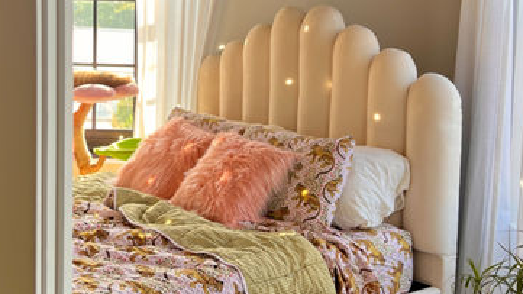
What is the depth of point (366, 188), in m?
3.480
